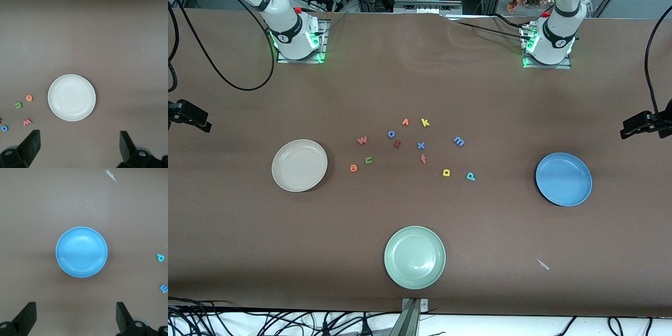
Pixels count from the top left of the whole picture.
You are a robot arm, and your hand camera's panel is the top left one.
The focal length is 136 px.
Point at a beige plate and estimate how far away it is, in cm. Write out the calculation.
Pixel: (72, 97)
Endpoints: (47, 98), (95, 98)
Size in the image = 95 − 47 = 48 px
True size ≈ 20.1 cm
Depth = focal length × true size ÷ size in the image = 136 × 20.1 ÷ 48 = 57.0 cm
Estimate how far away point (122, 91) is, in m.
0.573
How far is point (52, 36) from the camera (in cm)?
55.1
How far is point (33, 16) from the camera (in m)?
0.542
